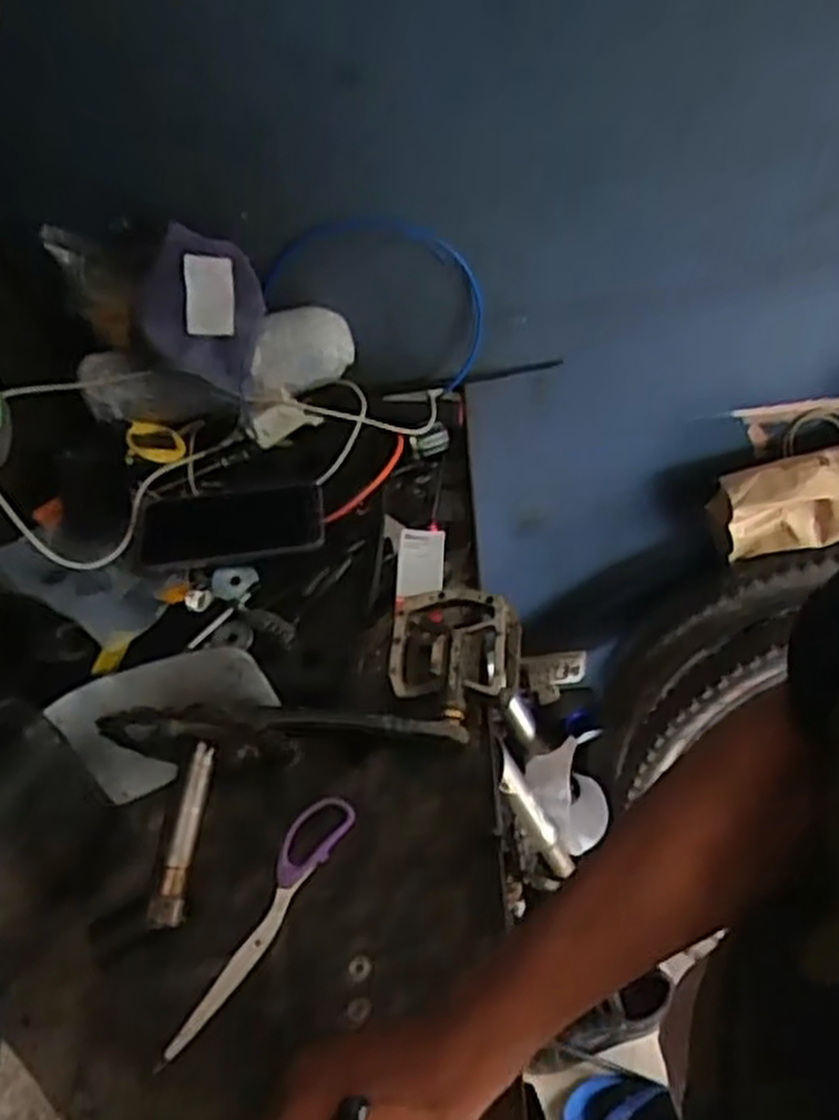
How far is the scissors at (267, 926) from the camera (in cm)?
60.0
